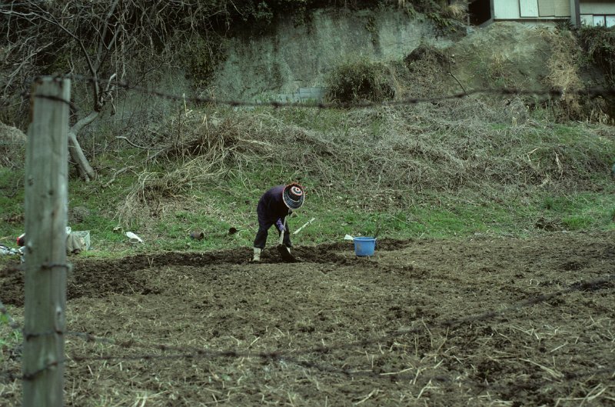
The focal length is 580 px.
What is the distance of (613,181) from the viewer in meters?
14.6

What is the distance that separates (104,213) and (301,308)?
24.9ft

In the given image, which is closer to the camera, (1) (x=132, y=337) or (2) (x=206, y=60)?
(1) (x=132, y=337)

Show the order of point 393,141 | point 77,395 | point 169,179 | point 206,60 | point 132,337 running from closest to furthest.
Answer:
point 77,395 → point 132,337 → point 169,179 → point 393,141 → point 206,60

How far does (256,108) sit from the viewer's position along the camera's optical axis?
17.3 meters

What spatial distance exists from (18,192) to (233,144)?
5.13 m

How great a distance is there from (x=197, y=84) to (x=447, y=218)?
956 cm

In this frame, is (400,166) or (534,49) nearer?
(400,166)

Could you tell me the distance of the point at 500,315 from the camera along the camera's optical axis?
5395mm

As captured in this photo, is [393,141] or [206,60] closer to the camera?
[393,141]

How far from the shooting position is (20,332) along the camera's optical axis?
5266 millimetres

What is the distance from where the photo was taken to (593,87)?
64.7 feet

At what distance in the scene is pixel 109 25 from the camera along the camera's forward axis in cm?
1541

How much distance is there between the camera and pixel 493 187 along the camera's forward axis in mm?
14125

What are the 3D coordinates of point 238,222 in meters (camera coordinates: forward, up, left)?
(11.95, -0.40, 1.42)

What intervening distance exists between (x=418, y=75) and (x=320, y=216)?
895 cm

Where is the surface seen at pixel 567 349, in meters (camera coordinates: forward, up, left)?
(4.49, -1.13, -2.02)

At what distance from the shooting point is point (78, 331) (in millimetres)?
5281

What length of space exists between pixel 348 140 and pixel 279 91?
4418 millimetres

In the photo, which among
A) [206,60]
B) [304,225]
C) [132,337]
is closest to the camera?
[132,337]

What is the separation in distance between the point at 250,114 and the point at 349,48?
5.55m

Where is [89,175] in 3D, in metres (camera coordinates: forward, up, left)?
(13.75, 0.66, 5.19)

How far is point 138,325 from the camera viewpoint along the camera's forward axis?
557 centimetres
